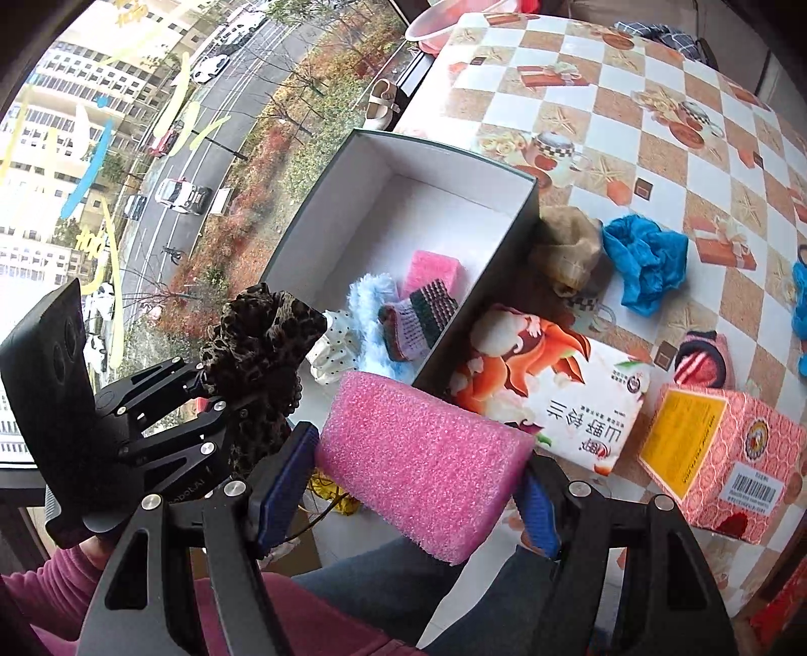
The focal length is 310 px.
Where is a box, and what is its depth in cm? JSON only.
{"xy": [353, 202], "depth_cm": 33.5}
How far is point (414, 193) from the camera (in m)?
0.34
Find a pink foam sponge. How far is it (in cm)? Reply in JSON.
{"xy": [429, 454], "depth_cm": 8.8}
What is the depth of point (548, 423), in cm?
20.6
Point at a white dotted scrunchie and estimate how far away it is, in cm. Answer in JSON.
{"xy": [336, 348], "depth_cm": 30.5}
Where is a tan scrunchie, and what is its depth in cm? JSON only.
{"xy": [570, 248], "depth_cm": 22.3}
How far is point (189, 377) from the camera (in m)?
0.15
